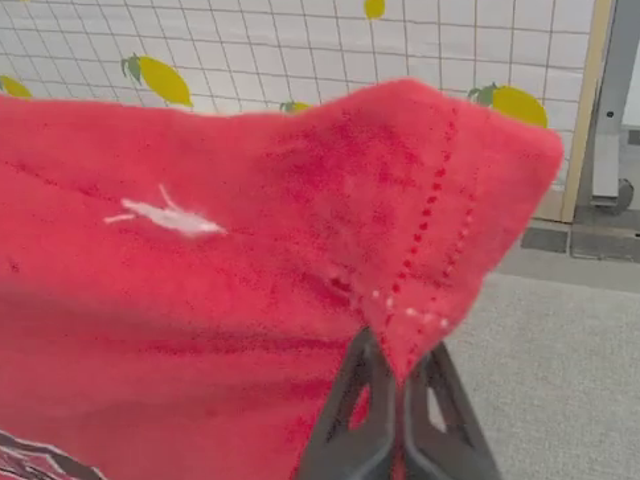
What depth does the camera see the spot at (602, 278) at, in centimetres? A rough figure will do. Approximately 93 centimetres.
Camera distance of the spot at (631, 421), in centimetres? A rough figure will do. Maybe 41 centimetres.
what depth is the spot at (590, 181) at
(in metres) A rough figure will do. It's roughly 1.02 metres from the lens.
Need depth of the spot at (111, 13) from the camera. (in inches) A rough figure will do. Around 43 inches.
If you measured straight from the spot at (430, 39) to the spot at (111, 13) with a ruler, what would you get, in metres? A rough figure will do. 0.52 metres or so.
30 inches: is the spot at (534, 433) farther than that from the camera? no
